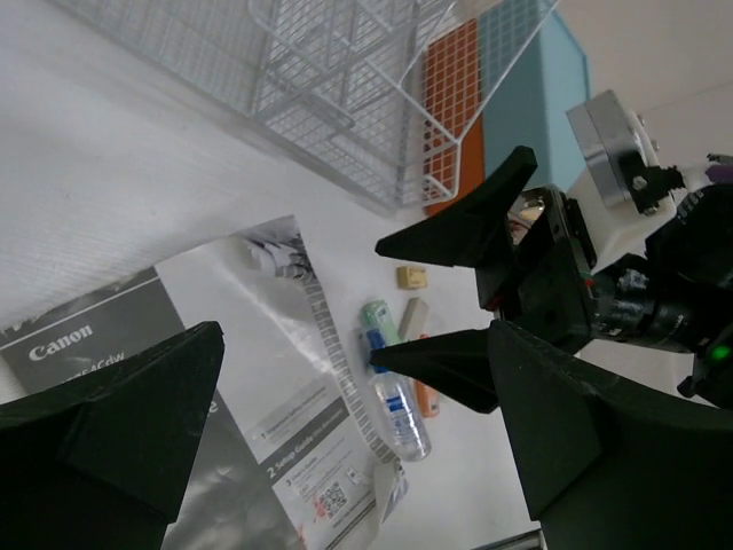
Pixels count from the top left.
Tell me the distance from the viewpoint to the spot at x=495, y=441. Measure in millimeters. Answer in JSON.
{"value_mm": 560}
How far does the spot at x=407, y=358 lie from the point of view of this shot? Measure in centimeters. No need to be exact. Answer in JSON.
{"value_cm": 26}
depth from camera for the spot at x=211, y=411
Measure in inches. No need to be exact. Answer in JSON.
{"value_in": 11}
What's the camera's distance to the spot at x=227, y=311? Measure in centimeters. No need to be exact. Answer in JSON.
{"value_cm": 31}
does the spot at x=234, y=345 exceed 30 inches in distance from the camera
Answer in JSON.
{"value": false}
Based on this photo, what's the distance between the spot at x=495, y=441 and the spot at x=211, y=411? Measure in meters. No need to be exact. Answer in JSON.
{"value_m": 0.39}
